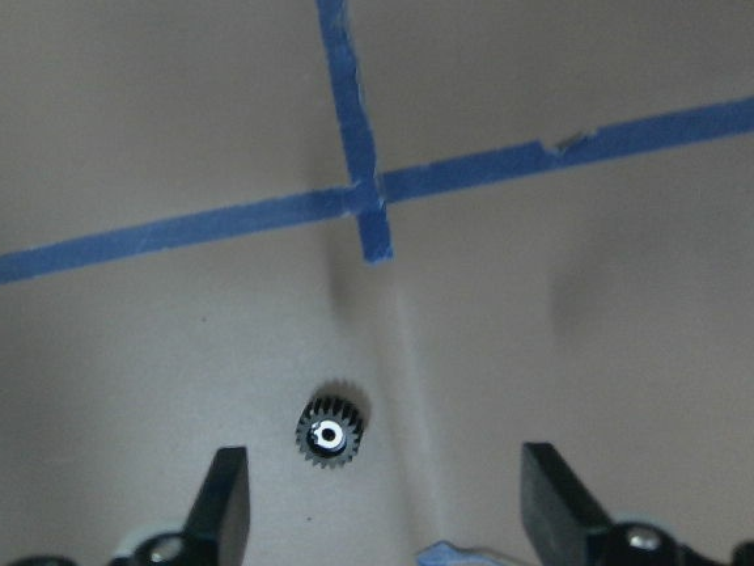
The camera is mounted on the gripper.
end effector approach distance the small black toothed bearing gear ... 4.1 centimeters
the small black toothed bearing gear side relative to gripper (left/right) ... left
